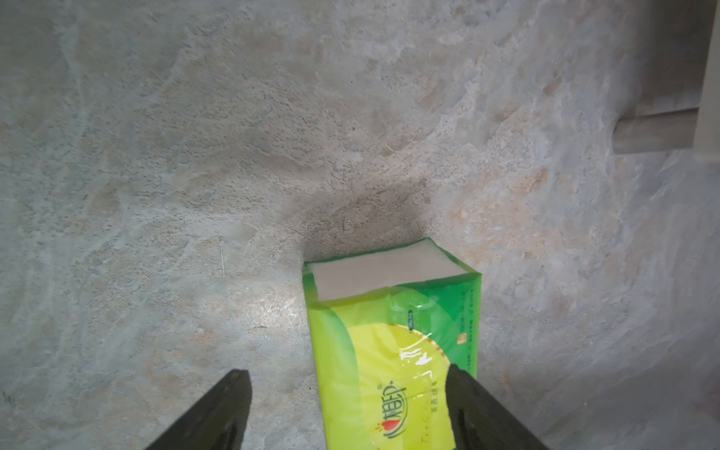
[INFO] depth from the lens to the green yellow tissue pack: 12.9 cm
